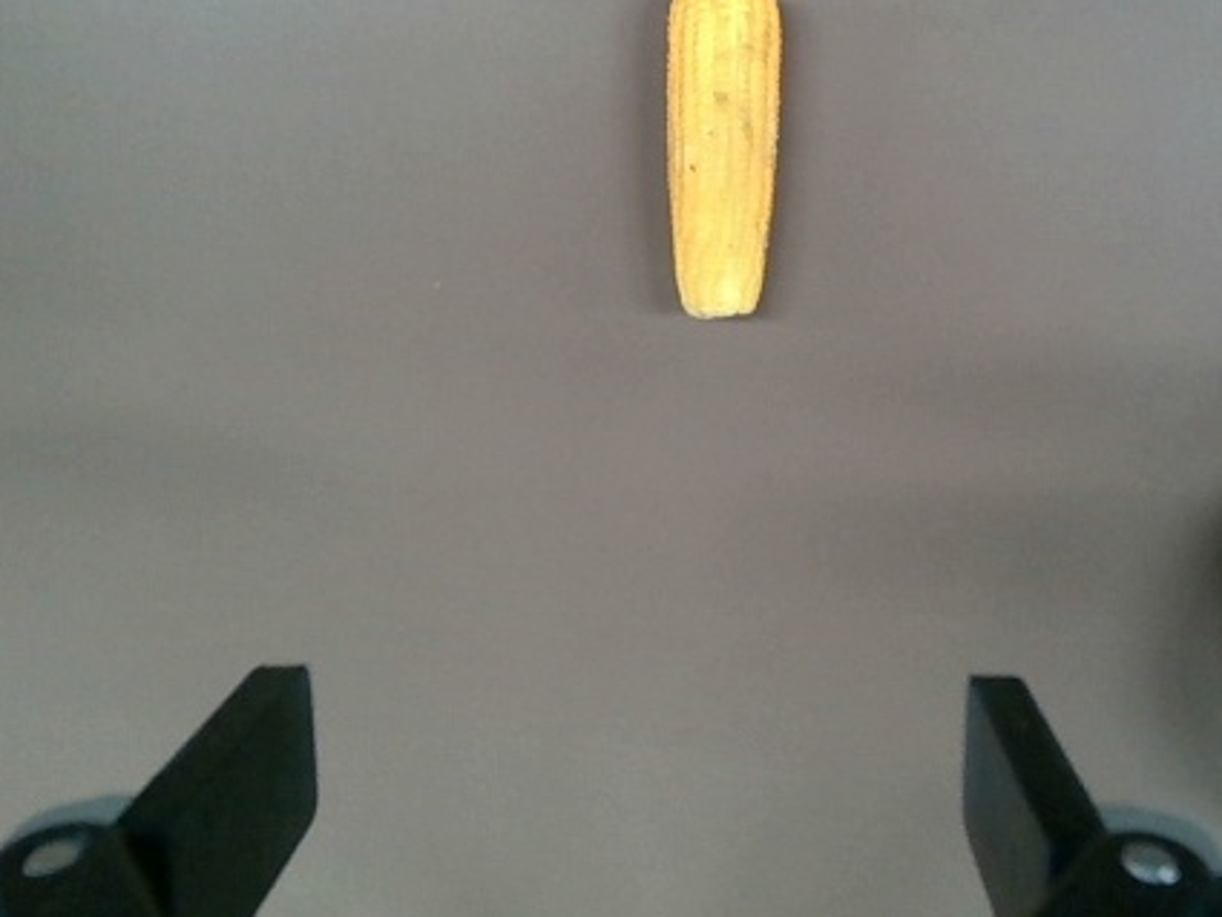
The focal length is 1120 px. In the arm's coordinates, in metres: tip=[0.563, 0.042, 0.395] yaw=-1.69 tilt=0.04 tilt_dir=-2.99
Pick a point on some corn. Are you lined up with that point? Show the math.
Corn: pixel (726, 18)
Spot straight below the gripper: (683, 302)
Error right in the picture ≈ 0.021 m
Error up in the picture ≈ 0.128 m
Picture right, in the arm's axes = (cos(yaw), sin(yaw)) = (cos(-1.69), sin(-1.69)) = (-0.119, -0.993)
Picture up, in the arm's axes = (-sin(yaw), cos(yaw)) = (0.993, -0.119)
Move = error right · picture right + error up · picture up = 0.021 · (-0.119, -0.993) + 0.128 · (0.993, -0.119) = (0.125, -0.036) m
New position = tip + move = (0.563, 0.042) + (0.125, -0.036) = (0.688, 0.006) m
Length of the move = √(0.125² + (-0.036)²) = 0.130 m
Lined up (within 0.02 m)? 0.130 ≥ 0.02, so no
